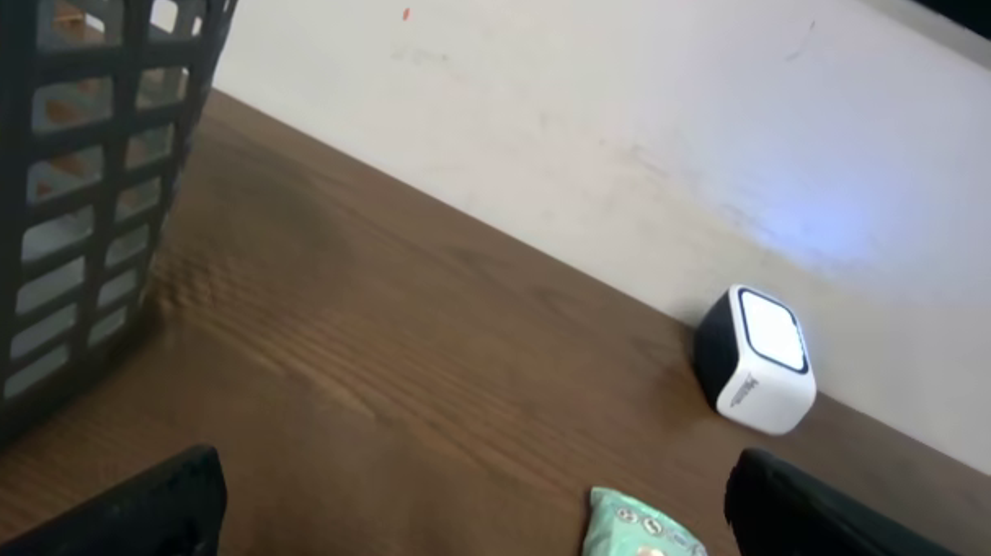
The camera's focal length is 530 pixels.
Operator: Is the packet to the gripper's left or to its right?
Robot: right
